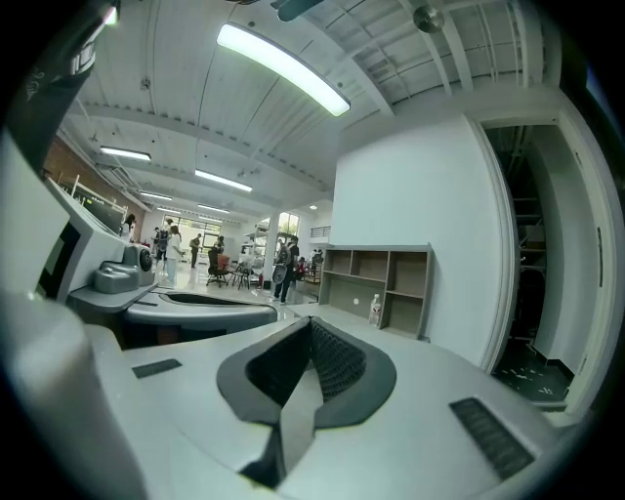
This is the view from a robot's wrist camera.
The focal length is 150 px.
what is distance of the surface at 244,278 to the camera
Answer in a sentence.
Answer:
The camera is 14.5 feet from the surface at 244,278.
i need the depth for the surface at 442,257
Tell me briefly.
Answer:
Approximately 2.4 feet.
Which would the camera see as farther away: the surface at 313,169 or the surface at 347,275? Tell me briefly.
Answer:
The surface at 313,169.
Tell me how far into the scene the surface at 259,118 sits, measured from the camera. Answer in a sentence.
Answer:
The surface at 259,118 sits about 5.0 feet away.
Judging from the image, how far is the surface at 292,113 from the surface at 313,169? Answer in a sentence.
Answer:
I'd say 4.1 feet.
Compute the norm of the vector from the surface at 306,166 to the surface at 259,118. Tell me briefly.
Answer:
roughly 4.0 feet
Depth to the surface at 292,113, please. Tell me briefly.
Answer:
4.7 feet.
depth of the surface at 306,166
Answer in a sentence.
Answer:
The depth is 8.5 feet.
